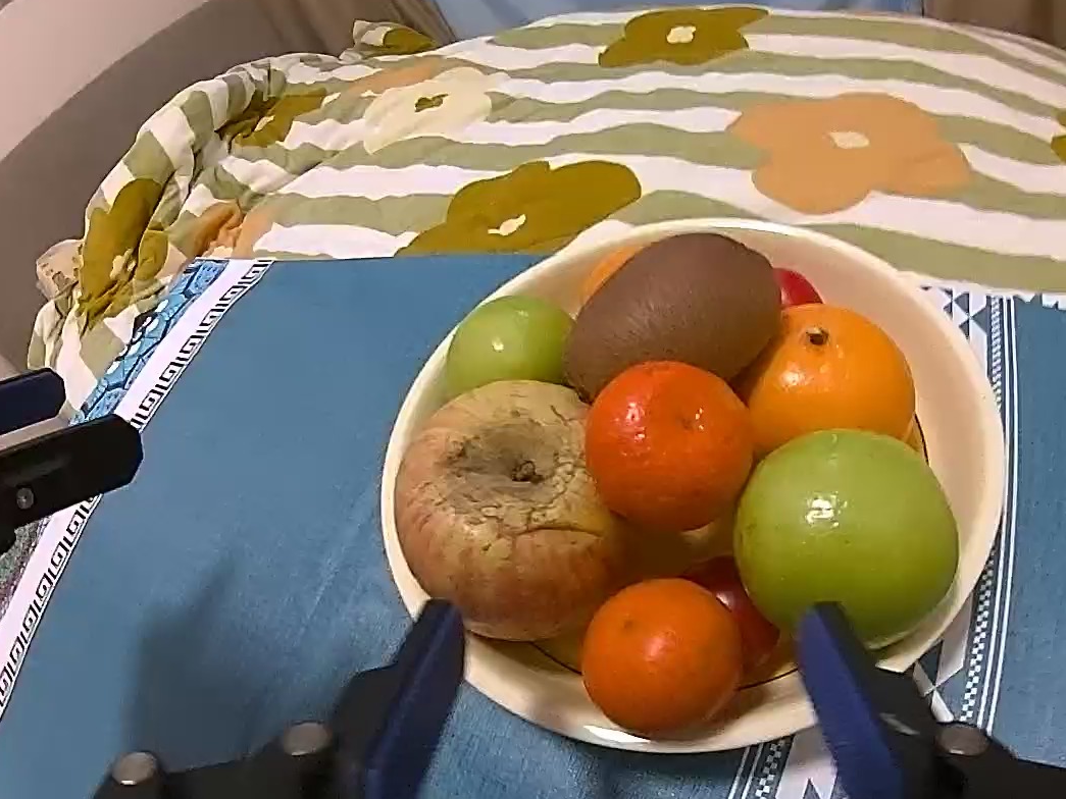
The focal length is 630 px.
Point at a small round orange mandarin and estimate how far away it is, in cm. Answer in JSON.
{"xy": [660, 655], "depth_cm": 13.1}
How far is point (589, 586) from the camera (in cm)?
14.7
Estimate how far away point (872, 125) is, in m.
0.635
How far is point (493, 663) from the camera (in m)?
0.158
